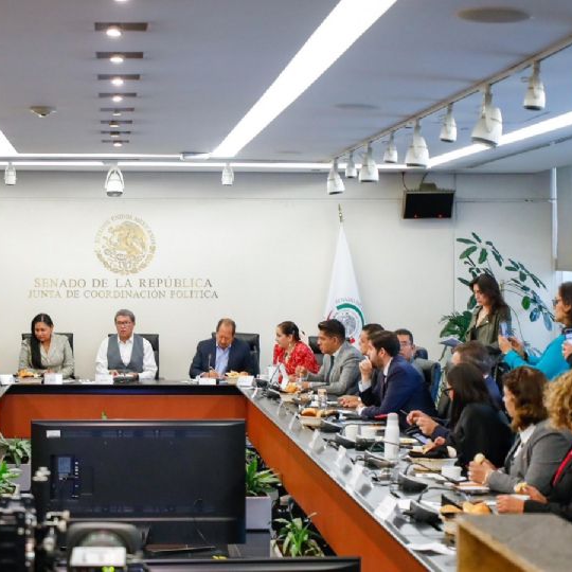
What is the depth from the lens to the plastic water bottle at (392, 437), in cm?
472.3
